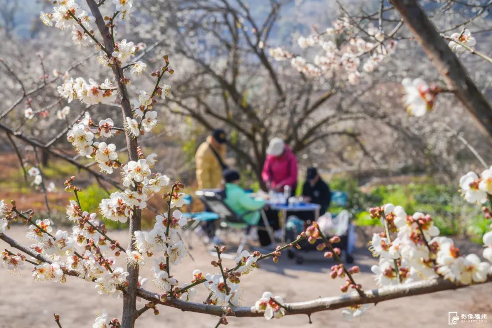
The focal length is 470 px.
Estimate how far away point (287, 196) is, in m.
6.48
